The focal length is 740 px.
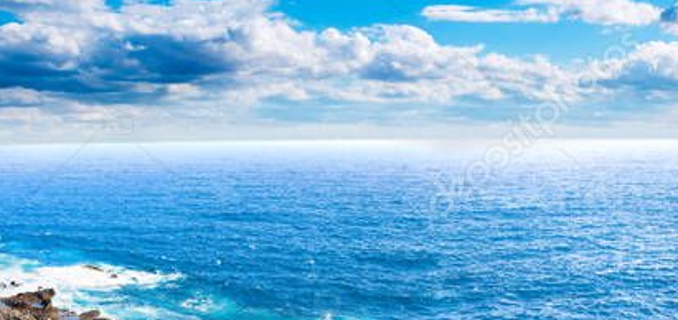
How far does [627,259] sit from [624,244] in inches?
369

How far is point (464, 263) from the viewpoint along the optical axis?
65139 millimetres

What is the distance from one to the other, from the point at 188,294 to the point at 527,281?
2596cm

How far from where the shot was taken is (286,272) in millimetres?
63811

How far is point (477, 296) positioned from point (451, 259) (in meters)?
14.8

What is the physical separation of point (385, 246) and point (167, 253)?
22.0 meters

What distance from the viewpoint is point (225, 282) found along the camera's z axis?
61343 millimetres

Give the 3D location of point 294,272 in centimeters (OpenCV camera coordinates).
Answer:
(-346, 979, 6374)

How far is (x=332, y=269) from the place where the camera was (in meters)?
64.8

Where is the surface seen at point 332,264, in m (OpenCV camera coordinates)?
(-0.28, 9.62, 67.11)

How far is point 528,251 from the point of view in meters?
70.2

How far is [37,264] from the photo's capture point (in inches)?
2937

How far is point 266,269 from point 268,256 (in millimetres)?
6949

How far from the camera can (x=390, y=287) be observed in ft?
186

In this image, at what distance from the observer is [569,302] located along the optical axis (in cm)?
4928

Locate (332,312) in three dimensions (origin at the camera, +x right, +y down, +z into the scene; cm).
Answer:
(-23, 1042, 5003)

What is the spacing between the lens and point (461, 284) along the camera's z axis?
5641 cm

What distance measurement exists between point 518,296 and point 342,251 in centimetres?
2594
